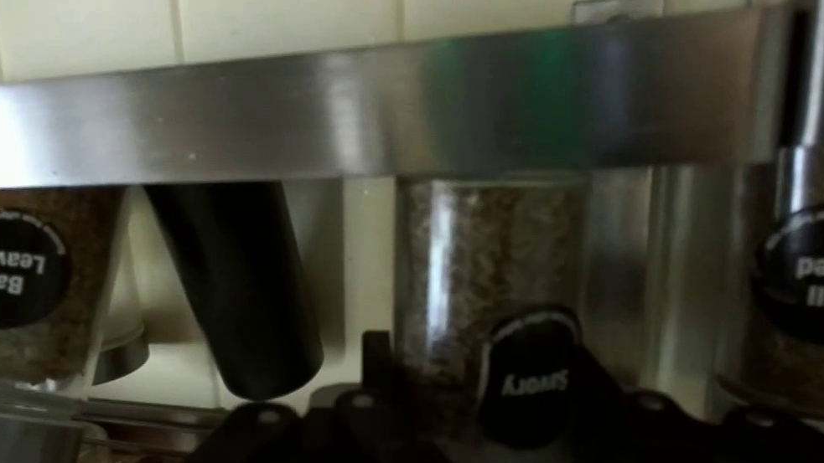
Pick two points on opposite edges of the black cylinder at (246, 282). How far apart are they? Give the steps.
True span ≈ 3.8 cm
Edge pixels: (187, 298), (303, 268)
Span in pixels = √((303 − 187)² + (298 − 268)²) = 120 px
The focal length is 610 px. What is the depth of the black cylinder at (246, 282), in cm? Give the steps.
Depth = focal length × true span ÷ span in pixels = 610 × 3.8 ÷ 120 = 19.3 cm
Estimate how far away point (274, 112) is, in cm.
12.5
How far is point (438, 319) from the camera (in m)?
0.136
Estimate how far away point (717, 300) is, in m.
0.185
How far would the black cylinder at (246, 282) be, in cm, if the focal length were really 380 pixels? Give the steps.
Depth = focal length × true span ÷ span in pixels = 380 × 3.8 ÷ 120 = 12.0 cm
